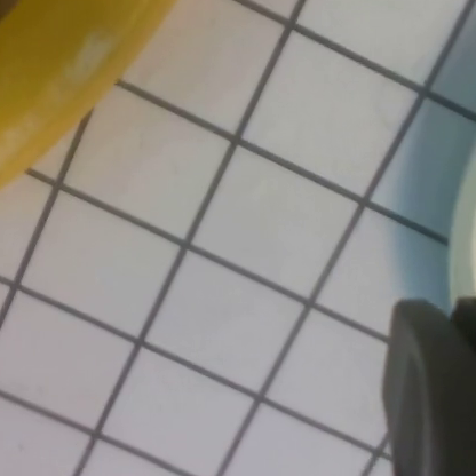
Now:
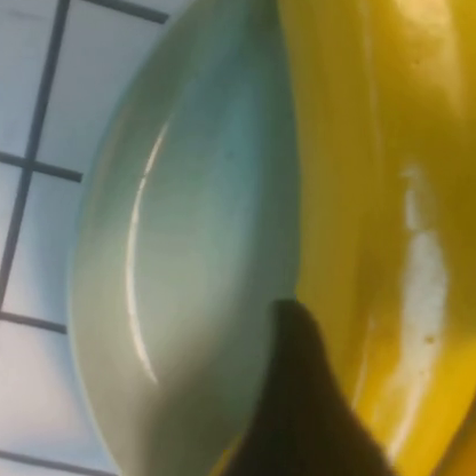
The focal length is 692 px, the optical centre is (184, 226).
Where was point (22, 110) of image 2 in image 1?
[429, 53]
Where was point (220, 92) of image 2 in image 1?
out of view
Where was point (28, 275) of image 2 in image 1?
[397, 176]
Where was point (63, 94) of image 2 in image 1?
[463, 46]
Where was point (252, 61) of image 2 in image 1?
out of view
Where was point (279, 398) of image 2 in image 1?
on the gripper
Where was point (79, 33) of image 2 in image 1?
out of view
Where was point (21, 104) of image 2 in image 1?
[429, 49]
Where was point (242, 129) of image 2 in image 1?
out of view
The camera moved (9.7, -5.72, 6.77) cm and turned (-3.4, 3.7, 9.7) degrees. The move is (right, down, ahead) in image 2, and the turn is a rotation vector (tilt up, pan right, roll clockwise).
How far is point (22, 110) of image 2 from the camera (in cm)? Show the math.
Match in image 1: (429, 53)
Lens distortion: small
Corrected for the turn = (429, 53) rotated by (3.4, -3.7, -9.7) degrees = (348, -23)
Parallax in x = 348 - 22 = 326 px
Pixels from centre = 348 - 184 = 164 px
Depth = (focal length * move right - pixels from centre * move ahead) / parallax = (692 * 9.7 - 164 * 6.77) / 326 = (6712.4 - 1110.28) / 326 = 5602.12 / 326 = 17.2 cm
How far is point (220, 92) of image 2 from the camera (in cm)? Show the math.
Match in image 1: out of view, so can't triangulate
Depth: about 16.6 cm
